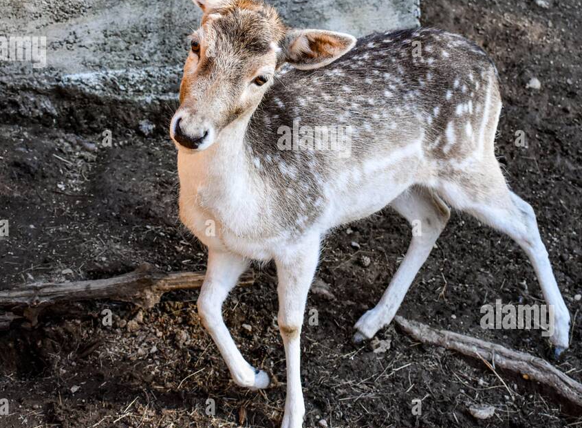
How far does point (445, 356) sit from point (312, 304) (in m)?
0.79

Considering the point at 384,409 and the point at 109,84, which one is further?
the point at 109,84

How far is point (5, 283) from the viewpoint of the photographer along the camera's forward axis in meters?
4.91

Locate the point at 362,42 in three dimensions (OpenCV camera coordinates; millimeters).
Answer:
(376, -905, 4850)

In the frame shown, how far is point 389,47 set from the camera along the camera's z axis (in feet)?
15.7

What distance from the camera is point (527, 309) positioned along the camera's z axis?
5182 mm

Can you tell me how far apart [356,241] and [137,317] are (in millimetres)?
1498

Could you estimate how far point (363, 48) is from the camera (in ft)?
15.7

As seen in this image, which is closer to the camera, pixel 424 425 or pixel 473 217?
pixel 424 425

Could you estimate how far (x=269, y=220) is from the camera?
4197mm

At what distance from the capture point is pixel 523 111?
21.2 feet

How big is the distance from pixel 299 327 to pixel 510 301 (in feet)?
5.01

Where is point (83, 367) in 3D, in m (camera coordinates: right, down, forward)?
(-1.02, 0.75, 4.64)

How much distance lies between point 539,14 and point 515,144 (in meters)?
1.42

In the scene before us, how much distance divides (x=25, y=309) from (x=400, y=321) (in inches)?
76.5

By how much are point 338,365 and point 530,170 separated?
7.09 ft

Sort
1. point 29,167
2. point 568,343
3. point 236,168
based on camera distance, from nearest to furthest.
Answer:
point 236,168 → point 568,343 → point 29,167

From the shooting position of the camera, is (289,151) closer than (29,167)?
Yes

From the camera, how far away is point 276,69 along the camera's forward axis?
4025 millimetres

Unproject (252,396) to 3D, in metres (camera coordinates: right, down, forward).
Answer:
(-0.19, 0.89, 4.60)

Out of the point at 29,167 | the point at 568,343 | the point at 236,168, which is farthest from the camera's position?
the point at 29,167

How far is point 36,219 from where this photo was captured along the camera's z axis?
18.1 feet

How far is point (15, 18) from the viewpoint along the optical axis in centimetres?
607
